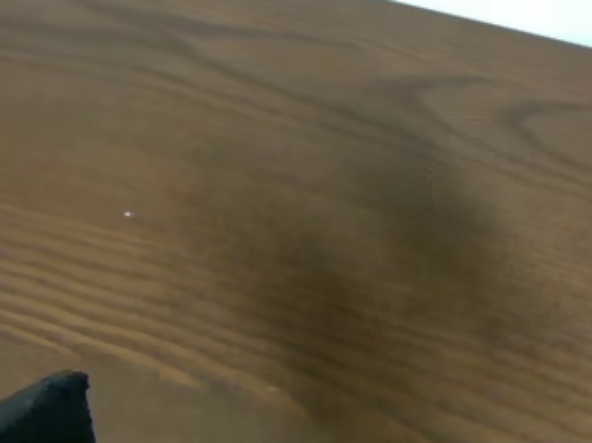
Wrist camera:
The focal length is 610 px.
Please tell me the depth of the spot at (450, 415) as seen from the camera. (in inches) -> approx. 14 in
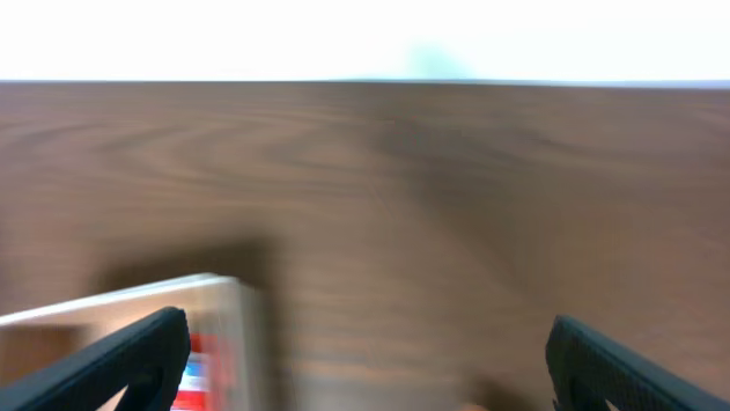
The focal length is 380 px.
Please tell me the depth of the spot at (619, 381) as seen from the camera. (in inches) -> approx. 3 in
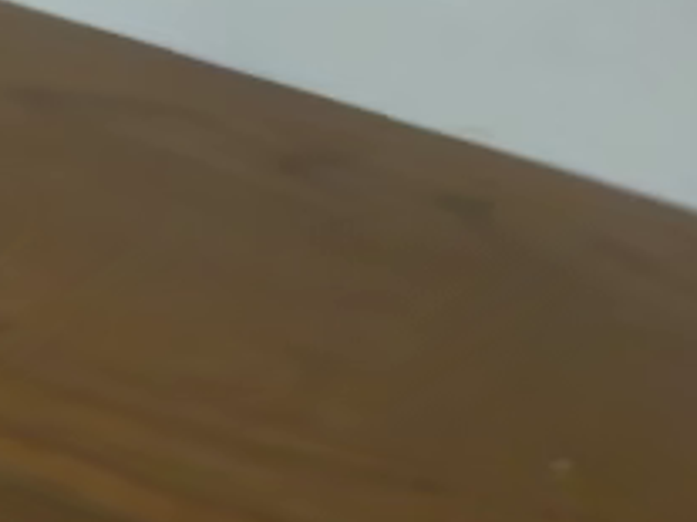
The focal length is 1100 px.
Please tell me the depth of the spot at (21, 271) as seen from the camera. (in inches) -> approx. 16 in
